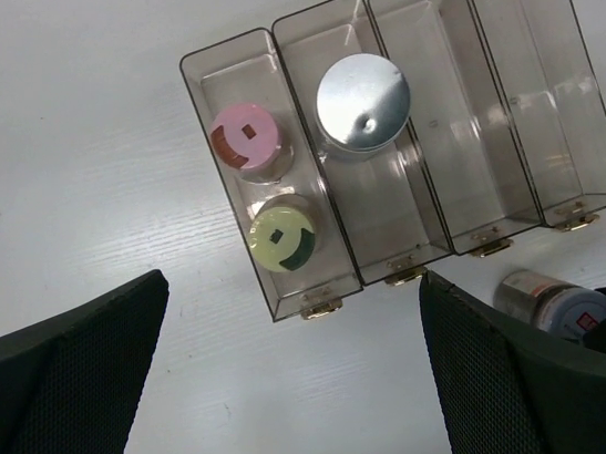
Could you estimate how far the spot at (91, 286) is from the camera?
It's 41.2 cm away.
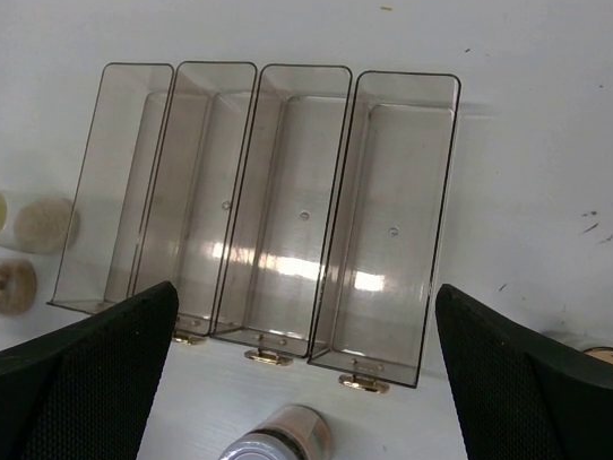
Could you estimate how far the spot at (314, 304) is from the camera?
It's 37.1 cm away.
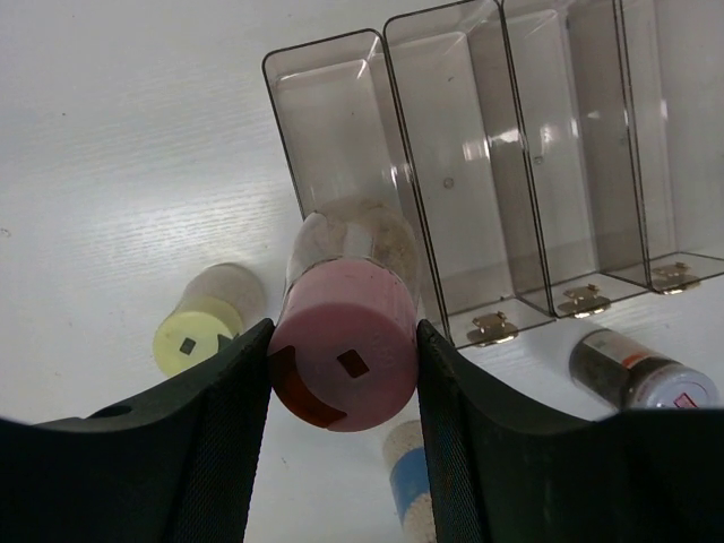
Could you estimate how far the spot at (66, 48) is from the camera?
It's 30.7 cm away.
